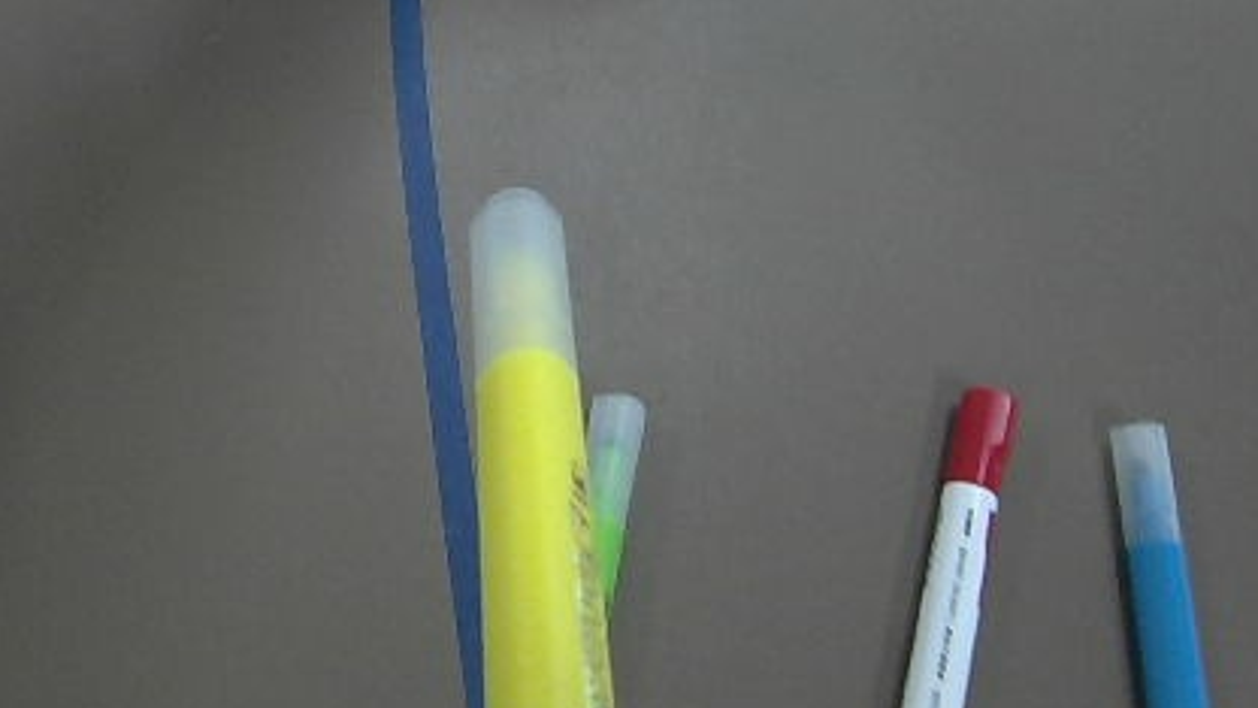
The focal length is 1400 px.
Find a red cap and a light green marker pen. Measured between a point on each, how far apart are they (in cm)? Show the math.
Red cap: at (990, 413), depth ≈ 41.0 cm
Light green marker pen: at (612, 413), depth ≈ 39.7 cm
Difference across the image ≈ 11.2 cm
Depth difference = 41.0 - 39.7 = 1.3 cm
Straight-line distance = sqrt(difference across the image^2 + depth difference^2) = sqrt(11.2^2 + 1.3^2) = 11.3 cm
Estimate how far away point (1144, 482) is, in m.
0.410
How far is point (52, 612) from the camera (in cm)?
35.6
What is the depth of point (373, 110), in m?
0.433
